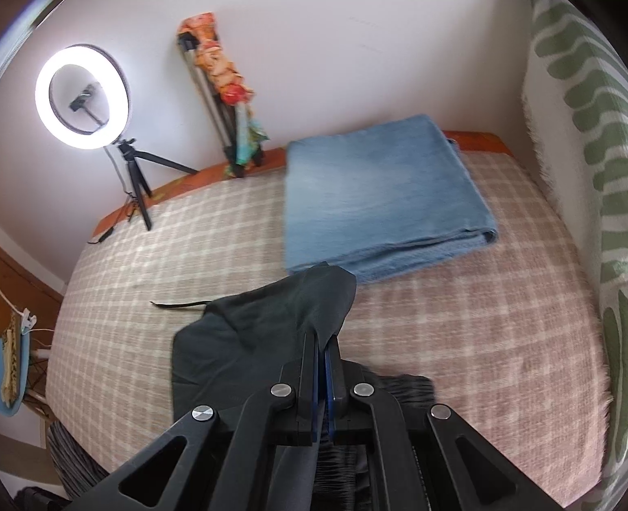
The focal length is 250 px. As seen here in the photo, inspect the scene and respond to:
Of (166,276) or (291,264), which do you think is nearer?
(291,264)

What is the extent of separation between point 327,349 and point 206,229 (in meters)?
0.348

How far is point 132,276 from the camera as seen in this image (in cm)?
38.2

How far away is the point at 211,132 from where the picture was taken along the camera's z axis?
1.439 ft

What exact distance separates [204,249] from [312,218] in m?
0.186

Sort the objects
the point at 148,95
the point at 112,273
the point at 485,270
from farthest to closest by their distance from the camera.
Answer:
1. the point at 112,273
2. the point at 148,95
3. the point at 485,270

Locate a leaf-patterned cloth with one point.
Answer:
(590, 196)

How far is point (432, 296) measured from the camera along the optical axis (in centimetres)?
24.2

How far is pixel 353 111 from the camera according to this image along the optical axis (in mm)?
406

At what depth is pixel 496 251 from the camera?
249 mm

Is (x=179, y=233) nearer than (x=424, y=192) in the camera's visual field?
No

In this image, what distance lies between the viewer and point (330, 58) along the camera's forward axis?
319 mm

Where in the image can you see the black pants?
(273, 318)

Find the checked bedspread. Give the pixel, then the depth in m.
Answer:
(496,318), 0.209 m

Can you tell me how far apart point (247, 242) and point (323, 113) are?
278 millimetres

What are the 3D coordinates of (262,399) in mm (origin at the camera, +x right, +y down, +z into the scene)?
(-16, 45, 68)

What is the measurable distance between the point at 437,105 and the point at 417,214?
29.2 centimetres

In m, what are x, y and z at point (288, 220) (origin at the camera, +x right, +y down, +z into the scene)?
(-0.030, -0.042, 0.293)

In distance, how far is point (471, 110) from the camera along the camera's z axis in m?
0.359

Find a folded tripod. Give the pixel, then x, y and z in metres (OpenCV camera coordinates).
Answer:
[224,98], at (-0.138, -0.245, 0.316)

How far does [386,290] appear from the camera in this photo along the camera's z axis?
259mm

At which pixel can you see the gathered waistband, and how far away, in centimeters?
[399,387], 19.3 centimeters
